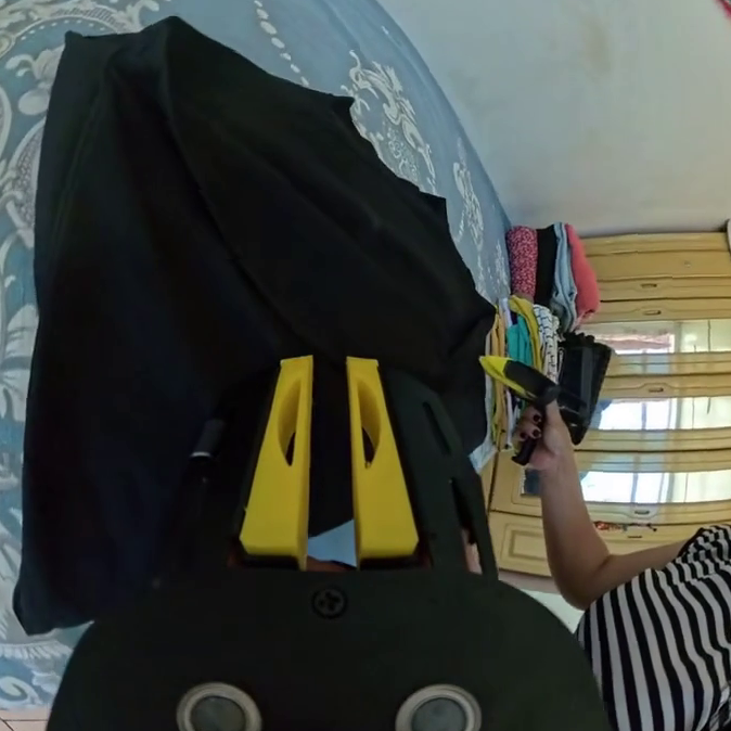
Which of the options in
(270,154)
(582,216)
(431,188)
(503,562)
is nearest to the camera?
(270,154)

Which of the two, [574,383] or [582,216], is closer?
[574,383]

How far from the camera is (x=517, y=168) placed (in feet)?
3.121

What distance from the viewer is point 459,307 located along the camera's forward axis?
45.0cm

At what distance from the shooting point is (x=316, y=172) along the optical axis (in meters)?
0.198

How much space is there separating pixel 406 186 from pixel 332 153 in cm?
15.6

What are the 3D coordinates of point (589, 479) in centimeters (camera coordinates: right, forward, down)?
(121.4, 132.4, 59.0)

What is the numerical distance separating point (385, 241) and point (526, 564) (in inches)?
77.16

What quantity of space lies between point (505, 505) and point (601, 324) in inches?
43.18

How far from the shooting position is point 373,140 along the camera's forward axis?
0.301m

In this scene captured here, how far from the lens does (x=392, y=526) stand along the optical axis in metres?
0.066

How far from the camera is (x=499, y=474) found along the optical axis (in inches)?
61.88

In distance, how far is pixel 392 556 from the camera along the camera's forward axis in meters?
0.062

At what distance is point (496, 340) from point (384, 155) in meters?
0.531

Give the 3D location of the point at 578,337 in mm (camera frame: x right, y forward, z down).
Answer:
(811, 1008, -107)

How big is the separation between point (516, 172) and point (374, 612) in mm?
1355

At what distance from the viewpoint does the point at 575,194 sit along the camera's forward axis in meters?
1.044

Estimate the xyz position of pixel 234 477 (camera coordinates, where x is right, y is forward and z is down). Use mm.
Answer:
(-34, 71, 29)

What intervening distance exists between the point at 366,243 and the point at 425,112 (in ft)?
1.540

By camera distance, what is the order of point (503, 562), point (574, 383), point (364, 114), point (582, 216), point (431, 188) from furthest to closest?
1. point (503, 562)
2. point (582, 216)
3. point (574, 383)
4. point (431, 188)
5. point (364, 114)

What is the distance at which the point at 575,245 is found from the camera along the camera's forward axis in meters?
1.041

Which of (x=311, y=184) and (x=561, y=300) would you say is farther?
(x=561, y=300)

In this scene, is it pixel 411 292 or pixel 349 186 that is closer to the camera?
pixel 349 186
